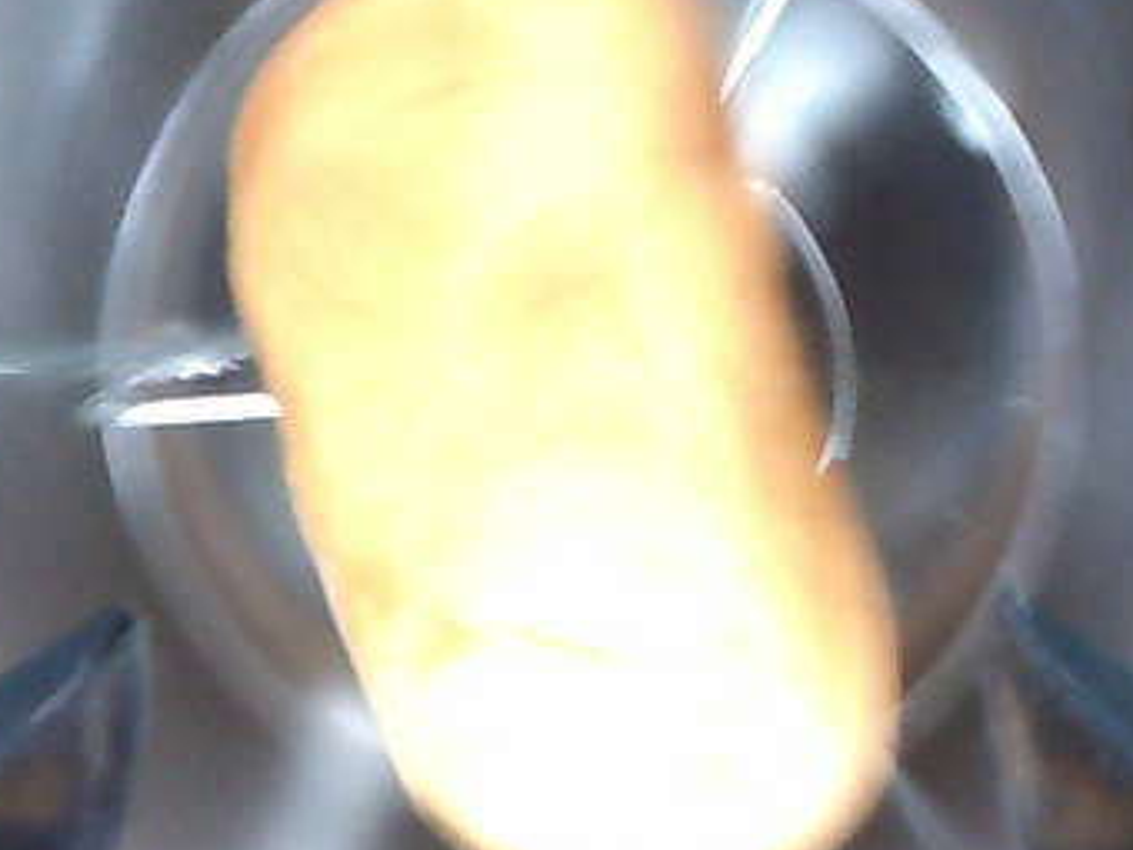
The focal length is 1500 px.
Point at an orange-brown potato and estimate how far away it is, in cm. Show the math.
Pixel: (544, 395)
Edge pixels: (293, 509), (802, 351)
Apparent size = √((802 − 293)² + (509 − 351)²) = 533 px
Physical size ≈ 4.7 cm
Distance = focal length × physical size ÷ apparent size = 1500 × 4.7 ÷ 533 = 13.2 cm
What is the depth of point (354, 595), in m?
0.131
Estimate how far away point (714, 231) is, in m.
0.127
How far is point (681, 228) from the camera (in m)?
0.125
